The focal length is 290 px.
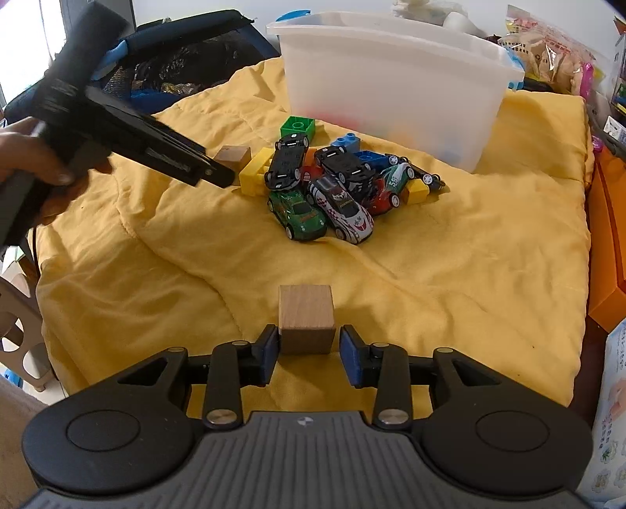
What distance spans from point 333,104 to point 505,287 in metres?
0.263

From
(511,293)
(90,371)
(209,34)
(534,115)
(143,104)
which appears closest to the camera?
(90,371)

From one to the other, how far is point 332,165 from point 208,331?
16.9 centimetres

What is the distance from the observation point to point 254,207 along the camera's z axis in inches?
9.77

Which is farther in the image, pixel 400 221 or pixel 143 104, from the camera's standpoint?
pixel 143 104

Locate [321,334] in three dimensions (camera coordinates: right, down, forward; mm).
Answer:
(4, 34, 136)

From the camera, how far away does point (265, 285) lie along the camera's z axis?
205 millimetres

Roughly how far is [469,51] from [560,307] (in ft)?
1.130

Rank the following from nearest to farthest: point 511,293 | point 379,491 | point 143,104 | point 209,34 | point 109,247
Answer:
point 379,491 → point 511,293 → point 109,247 → point 209,34 → point 143,104

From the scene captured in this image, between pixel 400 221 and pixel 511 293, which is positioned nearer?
pixel 511 293

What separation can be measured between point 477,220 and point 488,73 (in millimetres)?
139

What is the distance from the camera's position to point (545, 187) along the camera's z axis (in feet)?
0.871

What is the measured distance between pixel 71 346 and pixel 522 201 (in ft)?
1.388

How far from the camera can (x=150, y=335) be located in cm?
17.4

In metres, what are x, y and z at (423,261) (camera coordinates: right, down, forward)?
(0.085, -0.002, 0.213)

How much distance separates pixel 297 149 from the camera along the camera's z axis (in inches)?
9.91

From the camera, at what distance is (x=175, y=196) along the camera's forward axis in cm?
26.7

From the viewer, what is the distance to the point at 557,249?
21.0cm

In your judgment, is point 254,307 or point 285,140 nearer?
point 254,307

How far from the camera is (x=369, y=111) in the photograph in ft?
0.942

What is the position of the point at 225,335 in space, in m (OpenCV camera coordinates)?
(-0.057, 0.047, 0.183)

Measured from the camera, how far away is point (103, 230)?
0.779 ft

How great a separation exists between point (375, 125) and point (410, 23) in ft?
0.653
